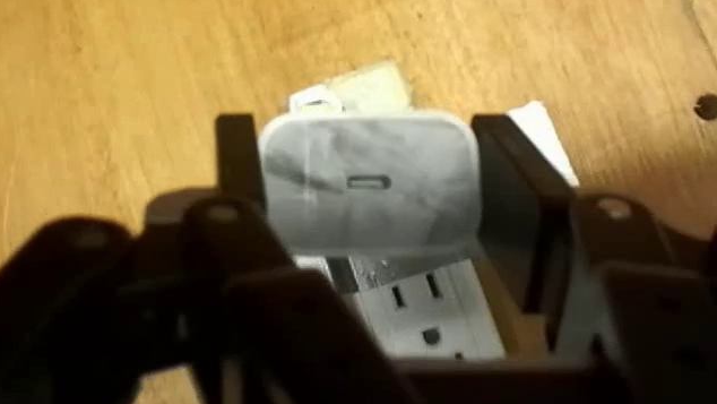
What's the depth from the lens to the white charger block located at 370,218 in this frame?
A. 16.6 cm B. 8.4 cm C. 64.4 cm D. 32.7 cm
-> A
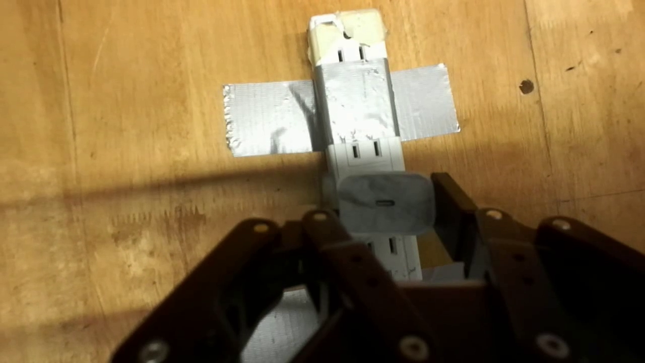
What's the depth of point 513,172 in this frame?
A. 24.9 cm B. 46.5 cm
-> A
